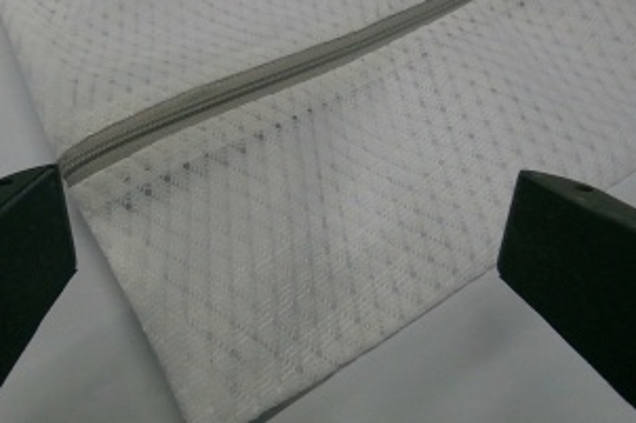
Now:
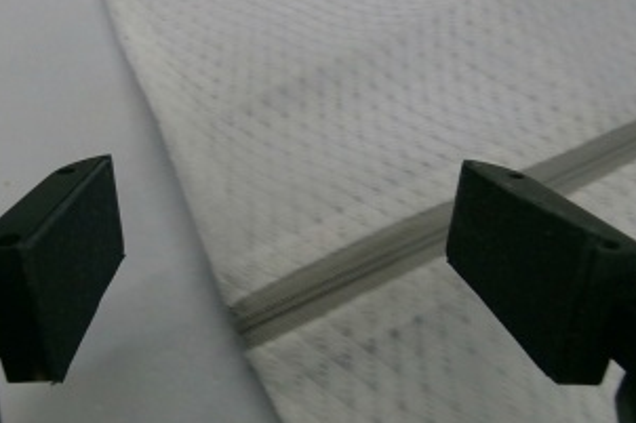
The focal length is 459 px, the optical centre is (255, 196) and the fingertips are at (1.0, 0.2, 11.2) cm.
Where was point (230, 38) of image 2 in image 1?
out of view
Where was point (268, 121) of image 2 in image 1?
[106, 30]
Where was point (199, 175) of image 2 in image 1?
[38, 67]
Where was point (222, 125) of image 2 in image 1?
[66, 35]
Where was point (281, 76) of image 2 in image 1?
out of view
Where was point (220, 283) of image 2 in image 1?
[51, 143]
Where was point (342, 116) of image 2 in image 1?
[168, 22]
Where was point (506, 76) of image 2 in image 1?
out of view
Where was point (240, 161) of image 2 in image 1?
[75, 57]
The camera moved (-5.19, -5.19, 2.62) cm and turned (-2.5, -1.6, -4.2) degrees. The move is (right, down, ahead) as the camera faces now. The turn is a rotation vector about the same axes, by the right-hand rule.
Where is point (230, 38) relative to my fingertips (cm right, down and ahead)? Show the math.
Match in image 1: out of view, so can't triangulate
Depth ~ 16.4 cm
Right of the camera = (x - centre x) * depth / focal length = (230 - 255) * 16.4 / 459 = -0.9 cm
Down from the camera = (y - centre y) * depth / focal length = (38 - 196) * 16.4 / 459 = -5.6 cm
Offset = (right, down, depth) - fingertips = (-0.9, -5.6, 16.4) - (1.0, 0.2, 11.2) = (-1.9, -5.8, 5.2) cm
Is that point where the fingertips would close? no
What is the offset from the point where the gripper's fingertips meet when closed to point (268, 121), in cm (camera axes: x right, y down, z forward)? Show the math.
Match in image 1: (106, 30)
Lens distortion: small
With the camera's turn undone = (106, 30) rotated by (2.5, 1.6, 4.2) degrees = (131, -2)
Disparity in x = 131 - 268 = -137 px
Pixels from centre = 131 - 255 = -124 px
Depth = (focal length * move right - pixels from centre * move ahead) / disparity = (459 * (-5.19) - (-124) * 2.62) / (-137) = (-2382.21 - (-324.88)) / (-137) = -2057.33 / (-137) = 15.0 cm
Right of the camera = (x - centre x) * depth / focal length = (268 - 255) * 15.0 / 459 = 0.4 cm
Down from the camera = (y - centre y) * depth / focal length = (121 - 196) * 15.0 / 459 = -2.5 cm
Offset = (right, down, depth) - fingertips = (0.4, -2.5, 15.0) - (1.0, 0.2, 11.2) = (-0.6, -2.7, 3.8) cm
Is that point where the fingertips would close? no
